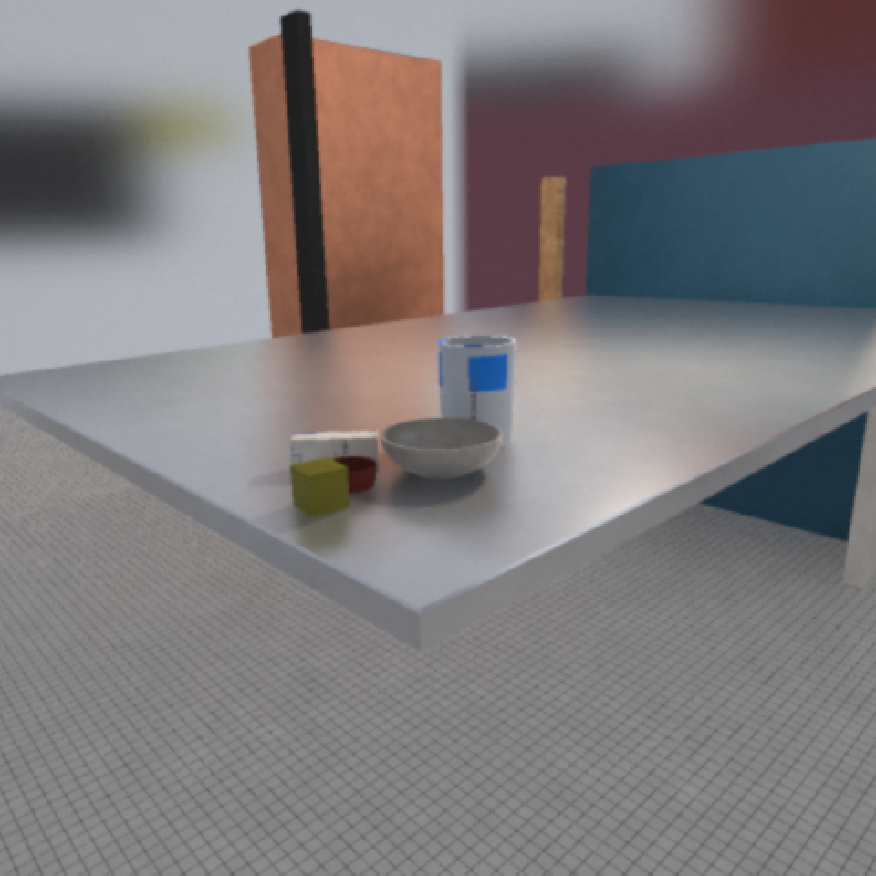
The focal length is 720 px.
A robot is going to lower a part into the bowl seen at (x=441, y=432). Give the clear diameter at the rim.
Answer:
10.8cm.
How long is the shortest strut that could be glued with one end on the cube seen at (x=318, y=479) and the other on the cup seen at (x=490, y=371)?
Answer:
17.4cm.
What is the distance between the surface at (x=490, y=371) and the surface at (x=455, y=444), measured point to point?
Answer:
8.0cm.
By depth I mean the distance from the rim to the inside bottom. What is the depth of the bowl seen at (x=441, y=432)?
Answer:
3.1cm.
